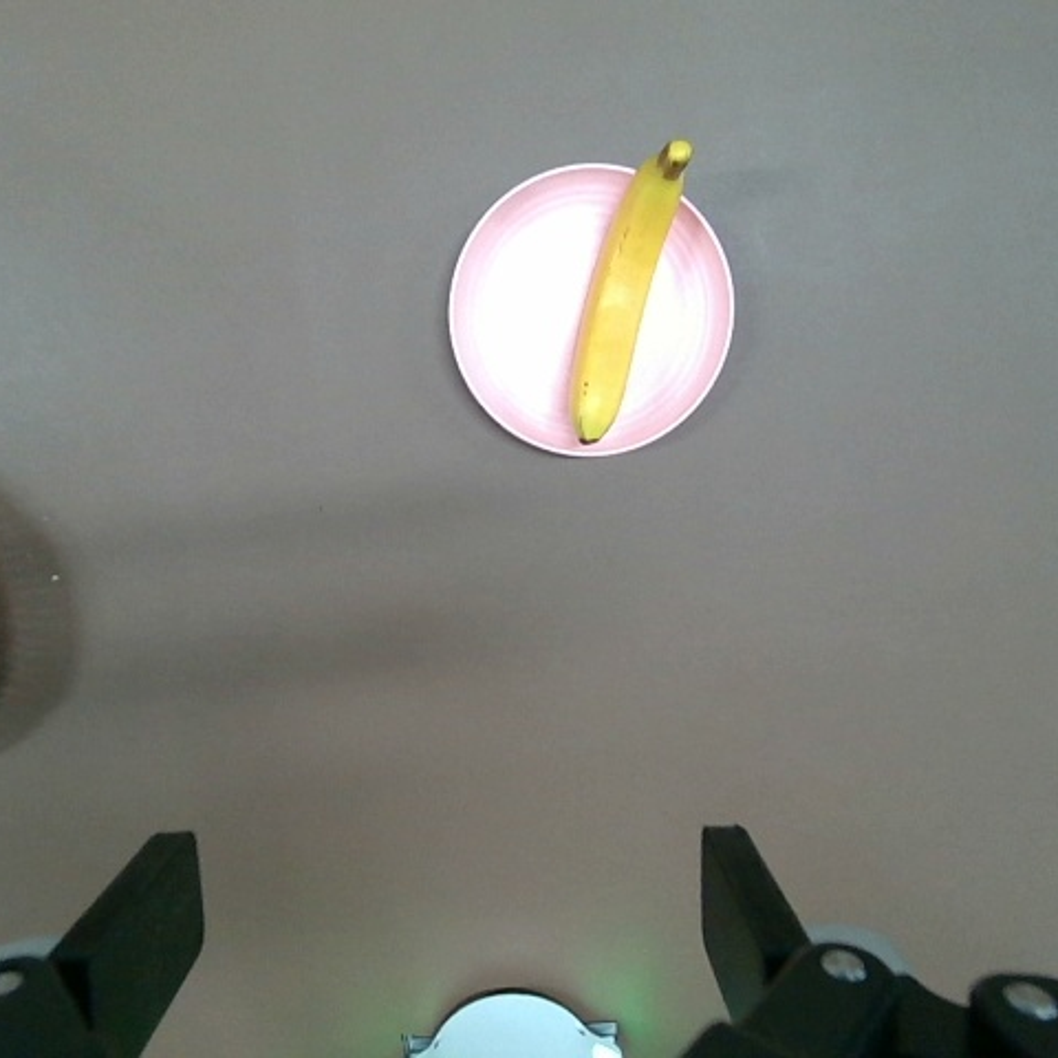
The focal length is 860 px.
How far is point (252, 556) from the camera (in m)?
0.646
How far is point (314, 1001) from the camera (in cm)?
72.7
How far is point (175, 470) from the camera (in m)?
0.632
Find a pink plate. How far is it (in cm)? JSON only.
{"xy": [530, 254], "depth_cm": 59.0}
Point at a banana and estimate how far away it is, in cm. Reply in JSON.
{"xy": [638, 232], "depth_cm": 55.1}
